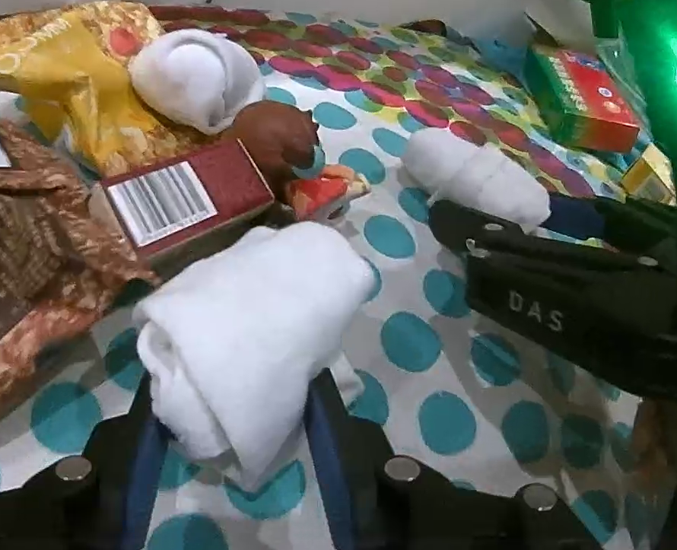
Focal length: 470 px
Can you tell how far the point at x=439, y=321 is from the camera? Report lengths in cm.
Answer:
Roughly 18.7 cm
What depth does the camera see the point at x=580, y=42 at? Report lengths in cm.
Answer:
Roughly 42.3 cm
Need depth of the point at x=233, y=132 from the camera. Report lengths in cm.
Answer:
Roughly 16.9 cm
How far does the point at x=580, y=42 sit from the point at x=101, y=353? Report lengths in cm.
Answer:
Roughly 53.5 cm
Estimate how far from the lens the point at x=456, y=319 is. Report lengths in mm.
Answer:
Roughly 191 mm
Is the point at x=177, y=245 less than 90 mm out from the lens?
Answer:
No
